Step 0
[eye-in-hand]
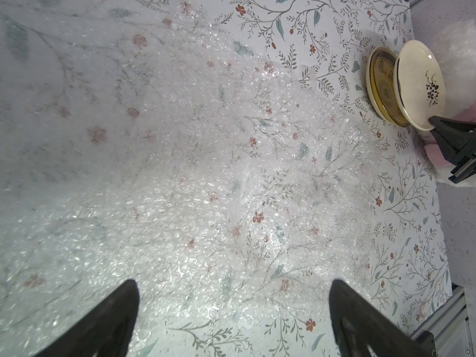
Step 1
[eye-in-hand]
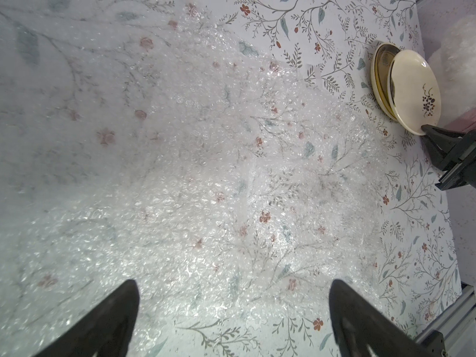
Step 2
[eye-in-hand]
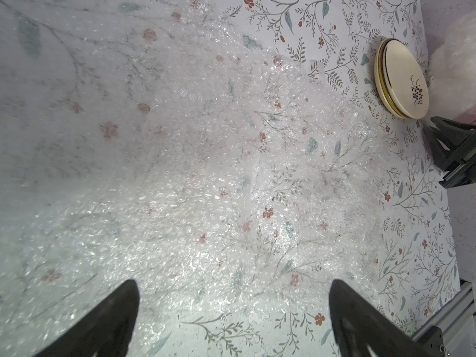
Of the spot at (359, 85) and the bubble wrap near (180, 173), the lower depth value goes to the bubble wrap near (180, 173).
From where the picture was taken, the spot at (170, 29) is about 0.213m away.
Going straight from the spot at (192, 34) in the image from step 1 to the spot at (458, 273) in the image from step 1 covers 0.734m.
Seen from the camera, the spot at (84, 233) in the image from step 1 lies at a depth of 0.173m.
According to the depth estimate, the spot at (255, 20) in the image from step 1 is 0.272m from the camera.
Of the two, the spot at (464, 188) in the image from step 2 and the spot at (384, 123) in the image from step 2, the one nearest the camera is the spot at (384, 123) in the image from step 2.
